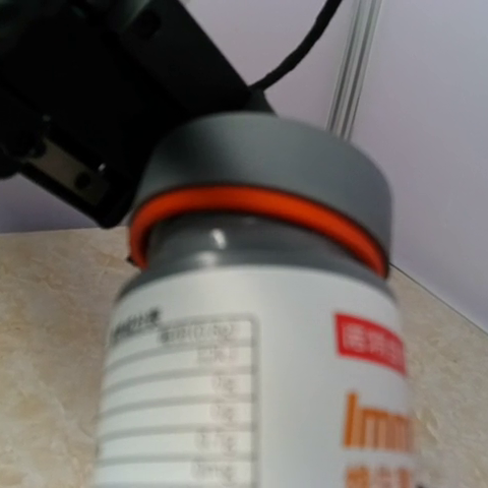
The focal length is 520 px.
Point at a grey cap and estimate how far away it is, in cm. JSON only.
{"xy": [245, 149], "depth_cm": 8.1}
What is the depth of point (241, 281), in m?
0.069
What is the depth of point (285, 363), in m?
0.064
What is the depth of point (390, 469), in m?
0.064
